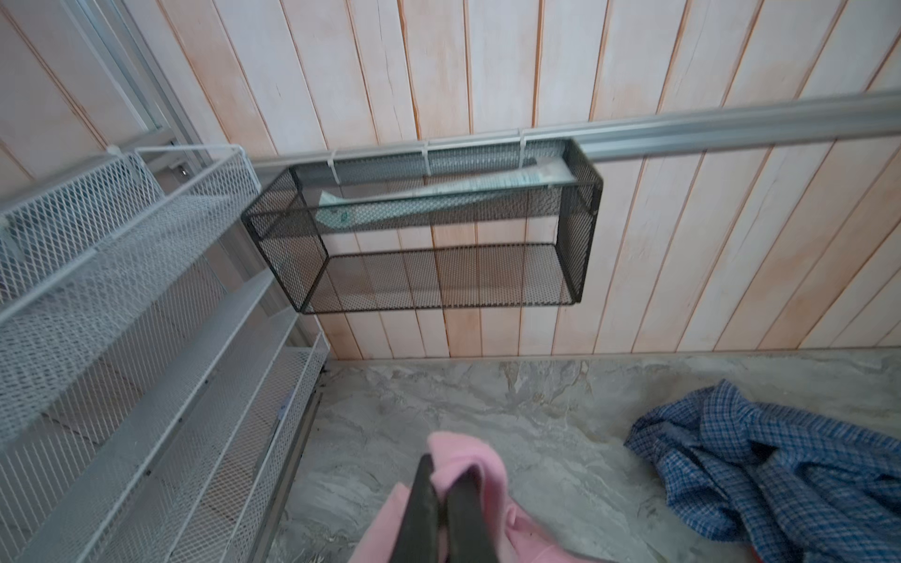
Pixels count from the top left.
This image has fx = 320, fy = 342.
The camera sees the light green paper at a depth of 31.1 centimeters.
